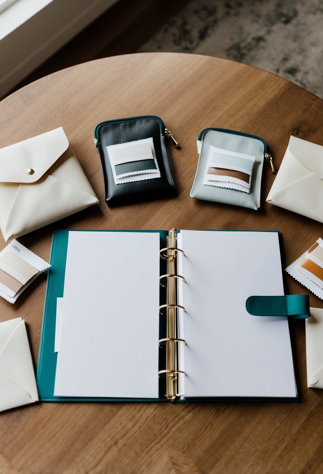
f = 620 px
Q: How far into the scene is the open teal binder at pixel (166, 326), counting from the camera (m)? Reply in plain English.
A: Its depth is about 0.766 m.
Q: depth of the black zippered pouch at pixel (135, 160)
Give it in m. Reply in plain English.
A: About 0.811 m from the camera.
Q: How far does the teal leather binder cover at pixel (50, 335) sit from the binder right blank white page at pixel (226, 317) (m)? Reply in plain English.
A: Estimated: 0.217 m.
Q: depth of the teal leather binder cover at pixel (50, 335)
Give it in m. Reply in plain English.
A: Roughly 0.758 m.
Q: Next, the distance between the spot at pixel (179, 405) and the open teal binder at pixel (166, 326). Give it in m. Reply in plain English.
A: Just about 0.096 m.
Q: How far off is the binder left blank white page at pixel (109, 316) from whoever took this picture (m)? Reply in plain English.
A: Close to 0.762 m.
